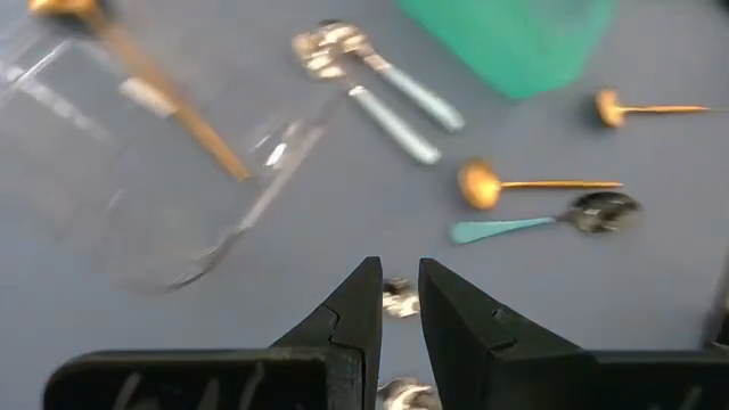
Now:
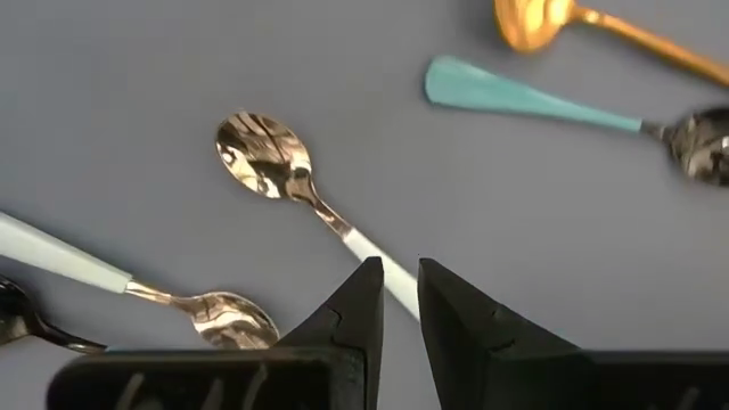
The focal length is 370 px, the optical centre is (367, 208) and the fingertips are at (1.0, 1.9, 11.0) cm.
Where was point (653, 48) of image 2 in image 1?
[544, 185]
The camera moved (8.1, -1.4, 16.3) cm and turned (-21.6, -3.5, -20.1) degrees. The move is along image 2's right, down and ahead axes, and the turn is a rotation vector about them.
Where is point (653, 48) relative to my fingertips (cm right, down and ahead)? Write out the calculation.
Match in image 1: (544, 185)
Lens distortion: small
With the camera's turn undone = (544, 185) rotated by (21.6, 3.5, 20.1) degrees = (608, 111)
Parallax in y = 111 - 48 = 63 px
Pixels from centre = 111 - 208 = -97 px
Depth = (focal length * move down - pixels from centre * move ahead) / parallax = (370 * (-1.4) - (-97) * 16.3) / 63 = (-518 - (-1581.1)) / 63 = 1063.1 / 63 = 16.9 cm
Right of the camera ≈ 13.2 cm
Down from the camera ≈ -7.4 cm
From the fingertips = (right, down, depth) - fingertips = (13.2, -7.4, 16.9) - (1.0, 1.9, 11.0) = (12.2, -9.3, 5.9) cm
If I closed now, would that point be between the fingertips? no
